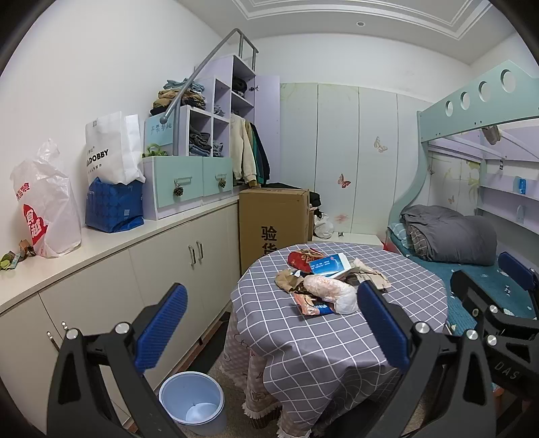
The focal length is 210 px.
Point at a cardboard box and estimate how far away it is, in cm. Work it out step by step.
Pixel: (274, 216)
Opposite edges: (240, 230), (308, 229)
Size in the image = sqrt((308 - 240)**2 + (230 - 229)**2) = 68 px
Physical size ~ 47.2 cm
Depth = focal length * physical size / size in the image = 210 * 47.2 / 68 = 145.8 cm
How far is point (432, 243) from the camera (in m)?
1.12
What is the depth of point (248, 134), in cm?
152.9
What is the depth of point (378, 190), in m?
1.77
